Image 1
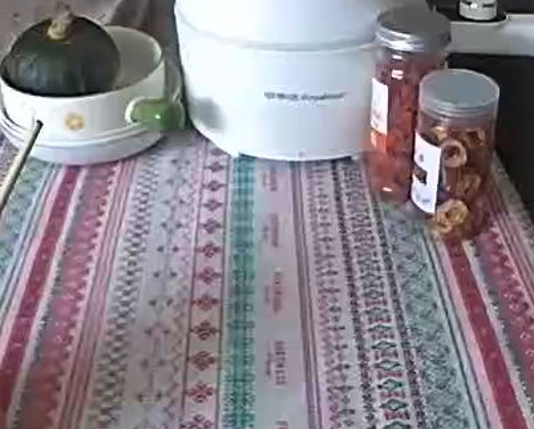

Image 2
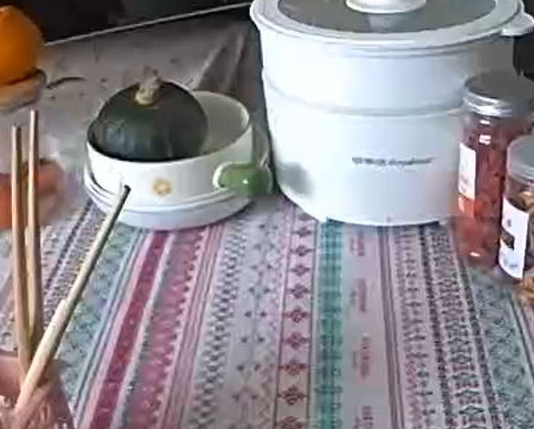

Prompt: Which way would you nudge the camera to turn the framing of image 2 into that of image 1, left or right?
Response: right

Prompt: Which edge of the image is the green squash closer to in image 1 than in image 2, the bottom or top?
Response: top

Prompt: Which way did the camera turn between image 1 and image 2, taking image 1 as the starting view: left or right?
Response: left

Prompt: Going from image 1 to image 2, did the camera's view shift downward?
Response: no

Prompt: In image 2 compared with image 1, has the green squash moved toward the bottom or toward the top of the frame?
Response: toward the bottom

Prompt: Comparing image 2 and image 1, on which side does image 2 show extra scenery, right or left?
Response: left

